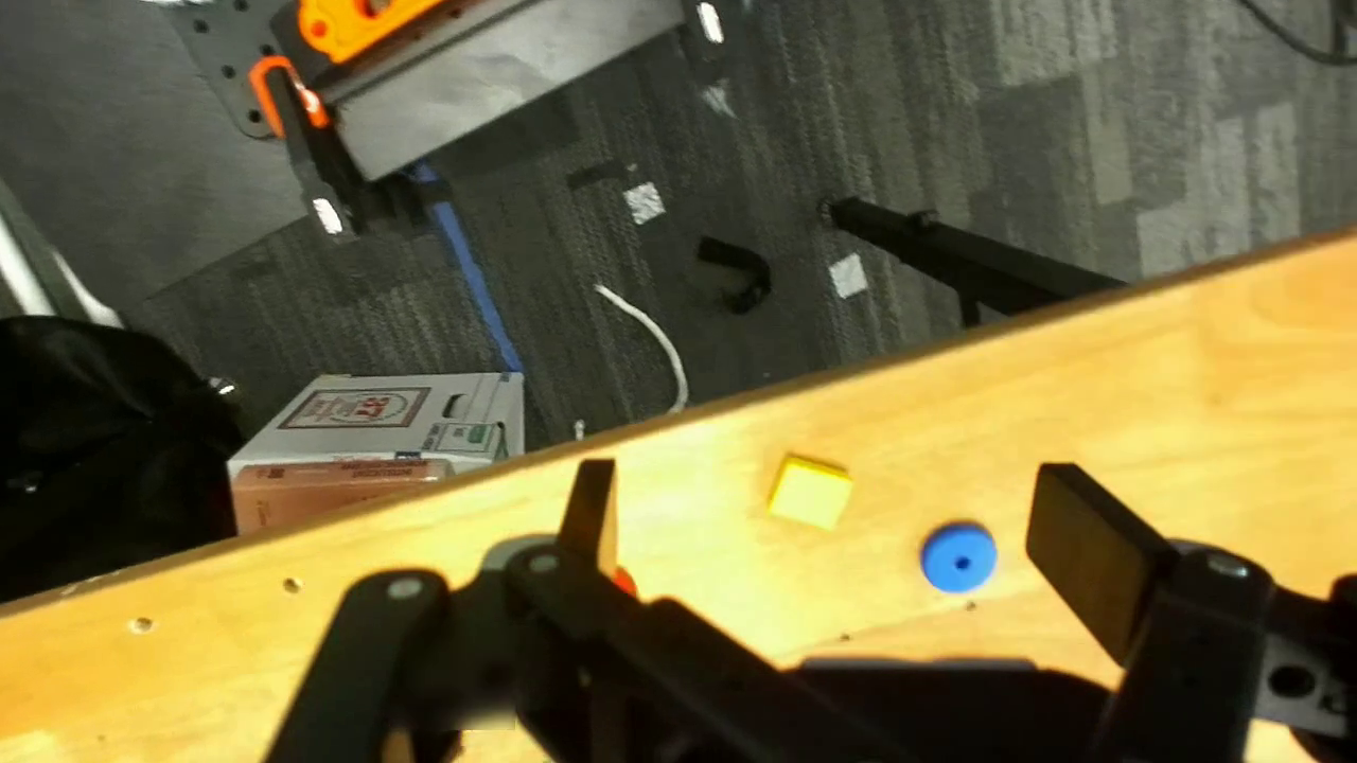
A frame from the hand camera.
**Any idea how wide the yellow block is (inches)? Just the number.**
1.4

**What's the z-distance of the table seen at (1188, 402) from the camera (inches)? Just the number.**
14.6

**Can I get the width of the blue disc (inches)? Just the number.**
1.5

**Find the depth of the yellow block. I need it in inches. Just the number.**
14.5

